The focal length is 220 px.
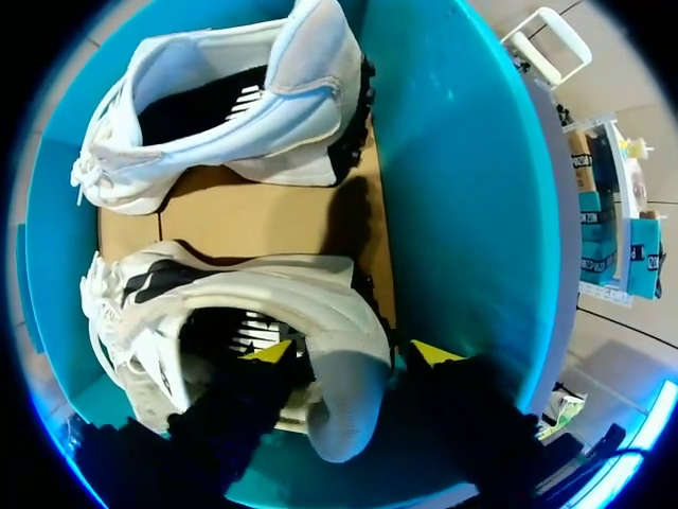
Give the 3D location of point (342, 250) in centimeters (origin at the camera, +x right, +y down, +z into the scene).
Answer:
(-0.9, -0.8, 16.7)

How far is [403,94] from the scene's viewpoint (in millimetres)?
92

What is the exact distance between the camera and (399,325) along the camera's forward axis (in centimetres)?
17.3

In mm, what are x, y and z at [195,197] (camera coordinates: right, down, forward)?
(-137, -54, 151)

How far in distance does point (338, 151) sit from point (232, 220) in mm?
98

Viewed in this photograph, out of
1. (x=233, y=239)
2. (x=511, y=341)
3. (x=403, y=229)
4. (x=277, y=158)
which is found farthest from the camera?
(x=233, y=239)

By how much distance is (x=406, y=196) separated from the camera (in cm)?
12.3

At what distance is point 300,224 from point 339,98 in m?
0.101

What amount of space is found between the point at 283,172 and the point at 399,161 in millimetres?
75

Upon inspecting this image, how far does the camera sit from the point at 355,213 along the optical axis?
16.5 cm

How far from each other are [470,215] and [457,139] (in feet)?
0.088

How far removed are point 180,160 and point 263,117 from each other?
45 millimetres

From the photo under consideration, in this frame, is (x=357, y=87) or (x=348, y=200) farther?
(x=348, y=200)

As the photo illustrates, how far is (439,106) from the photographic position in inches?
2.56

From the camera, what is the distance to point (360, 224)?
0.166 meters

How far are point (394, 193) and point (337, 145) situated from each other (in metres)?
0.049

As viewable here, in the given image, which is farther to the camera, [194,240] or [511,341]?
[194,240]

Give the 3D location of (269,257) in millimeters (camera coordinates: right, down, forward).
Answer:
(-63, -3, 157)

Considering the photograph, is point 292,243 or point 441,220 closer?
point 441,220

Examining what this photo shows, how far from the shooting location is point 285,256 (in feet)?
0.519

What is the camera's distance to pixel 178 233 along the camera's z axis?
15.3 centimetres

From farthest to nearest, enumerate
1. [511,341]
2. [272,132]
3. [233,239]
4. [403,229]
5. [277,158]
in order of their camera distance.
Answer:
[233,239], [403,229], [277,158], [272,132], [511,341]

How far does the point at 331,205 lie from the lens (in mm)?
163
